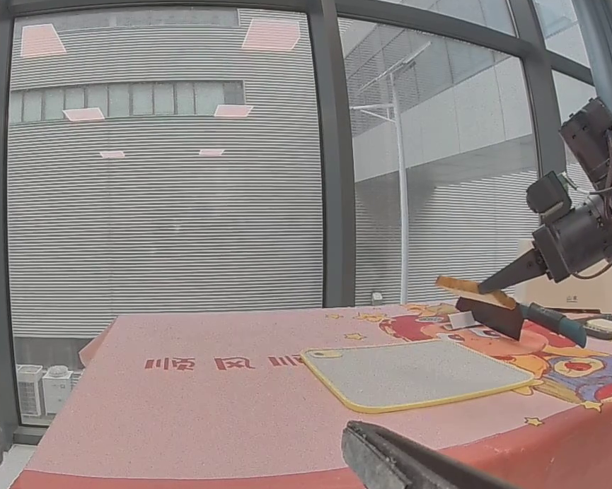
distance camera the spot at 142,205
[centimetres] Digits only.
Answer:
141.5
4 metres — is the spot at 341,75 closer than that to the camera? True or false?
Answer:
True.
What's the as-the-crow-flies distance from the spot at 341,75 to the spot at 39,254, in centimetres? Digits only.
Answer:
151.6
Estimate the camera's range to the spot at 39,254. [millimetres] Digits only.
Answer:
1252
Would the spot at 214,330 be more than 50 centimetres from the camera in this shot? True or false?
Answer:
True.
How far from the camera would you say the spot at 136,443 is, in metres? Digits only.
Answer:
0.259
